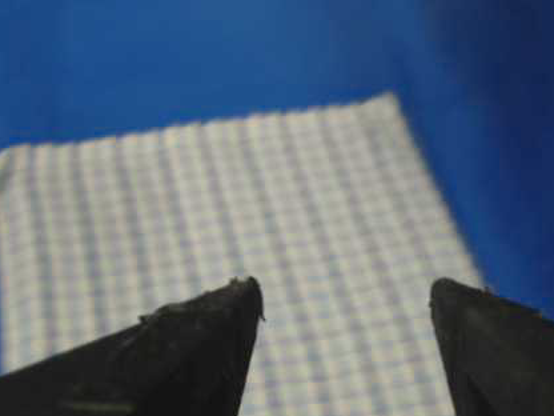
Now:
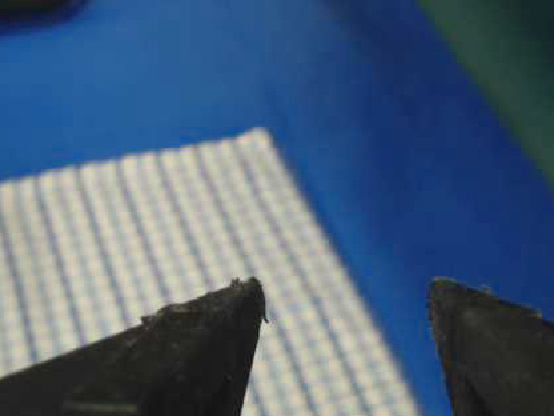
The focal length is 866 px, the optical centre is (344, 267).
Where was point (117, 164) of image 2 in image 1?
[241, 123]
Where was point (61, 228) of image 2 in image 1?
[183, 188]
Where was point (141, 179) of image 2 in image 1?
[265, 141]
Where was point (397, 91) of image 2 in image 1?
[533, 61]
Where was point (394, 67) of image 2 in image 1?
[531, 34]
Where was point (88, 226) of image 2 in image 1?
[210, 187]
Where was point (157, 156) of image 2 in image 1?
[282, 117]
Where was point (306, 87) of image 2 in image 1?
[438, 51]
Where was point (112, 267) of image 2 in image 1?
[233, 234]
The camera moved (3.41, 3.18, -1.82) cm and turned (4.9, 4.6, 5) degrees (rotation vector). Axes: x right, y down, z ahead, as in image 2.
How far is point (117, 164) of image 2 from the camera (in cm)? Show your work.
In image 1: (241, 123)
Lens distortion: small
With the camera's turn undone = (241, 123) rotated by (-4.9, -4.6, -5) degrees = (162, 209)
Parallax in x = 162 - 117 = 45 px
Pixels from centre = 162 - 344 = -182 px
Depth = (focal length * move right - pixels from centre * move ahead) / parallax = (866 * 3.41 - (-182) * (-1.82)) / 45 = (2953.06 - 331.24) / 45 = 2621.82 / 45 = 58.3 cm
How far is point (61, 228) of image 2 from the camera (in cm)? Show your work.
In image 1: (183, 188)
Lens distortion: small
With the camera's turn undone = (183, 188) rotated by (-4.9, -4.6, -5) degrees = (107, 279)
Parallax in y = 279 - 228 = 51 px
Pixels from centre = 279 - 267 = 12 px
Depth = (focal length * move down - pixels from centre * move ahead) / parallax = (866 * 3.18 - 12 * (-1.82)) / 51 = (2753.88 - (-21.84)) / 51 = 2775.72 / 51 = 54.4 cm
